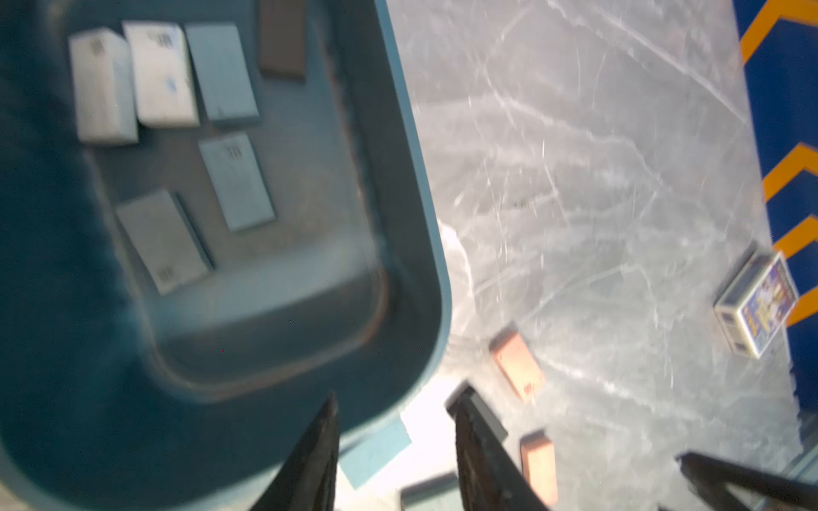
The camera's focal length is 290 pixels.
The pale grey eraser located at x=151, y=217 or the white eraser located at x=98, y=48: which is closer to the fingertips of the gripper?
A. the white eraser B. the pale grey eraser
B
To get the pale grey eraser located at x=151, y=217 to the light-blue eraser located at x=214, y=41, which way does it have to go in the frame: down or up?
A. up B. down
A
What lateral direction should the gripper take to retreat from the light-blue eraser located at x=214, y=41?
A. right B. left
A
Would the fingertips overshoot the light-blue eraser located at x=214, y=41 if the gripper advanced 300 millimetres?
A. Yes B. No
A
